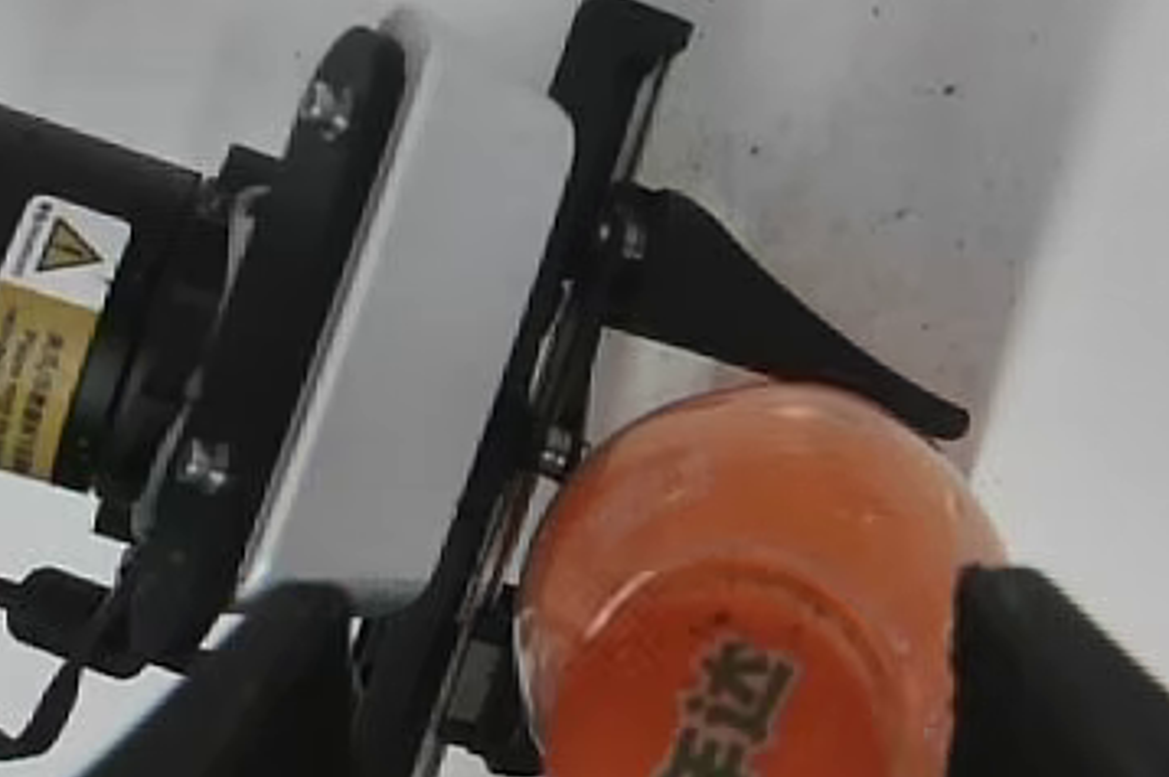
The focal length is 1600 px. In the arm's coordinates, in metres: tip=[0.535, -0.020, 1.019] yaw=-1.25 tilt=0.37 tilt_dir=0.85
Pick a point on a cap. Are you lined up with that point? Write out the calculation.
Cap: pixel (746, 772)
Where the gripper would land: (719, 578)
Gap right in the picture ≈ 0.003 m
Gap up in the picture ≈ -0.019 m
Picture right, in the arm's axes = (cos(yaw), sin(yaw)) = (cos(-1.25), sin(-1.25)) = (0.315, -0.949)
Picture up, in the arm's axes = (-sin(yaw), cos(yaw)) = (0.949, 0.315)
Move = gap right * picture right + gap up * picture up = 0.003 * (0.315, -0.949) + (-0.019) * (0.949, 0.315) = (-0.017, -0.009) m
New position = tip + move = (0.535, -0.020) + (-0.017, -0.009) = (0.518, -0.029) m
Length of the move = sqrt((-0.017)^2 + (-0.009)^2) = 0.019 m
Lined up (within 0.02 m)? 0.019 < 0.02, so yes
